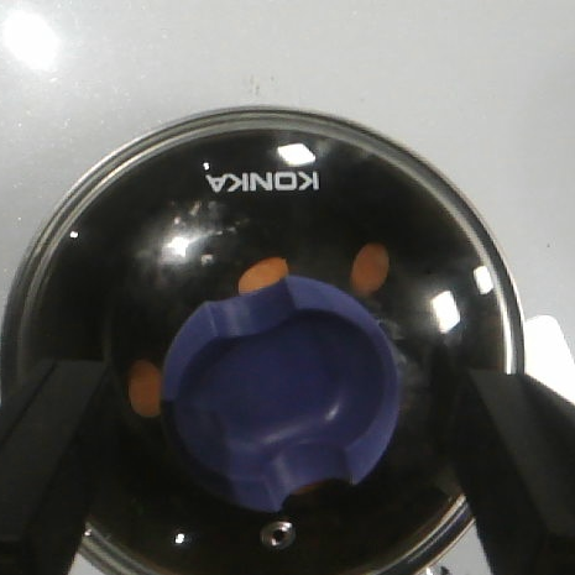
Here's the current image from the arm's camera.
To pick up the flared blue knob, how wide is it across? Somewhere near 6.1 centimetres.
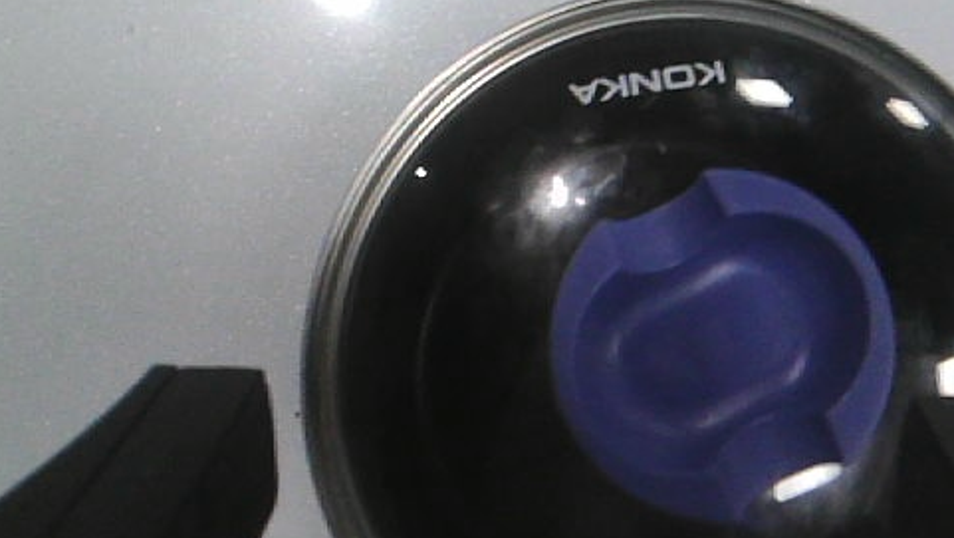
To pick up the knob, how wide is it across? Somewhere near 6.1 centimetres.
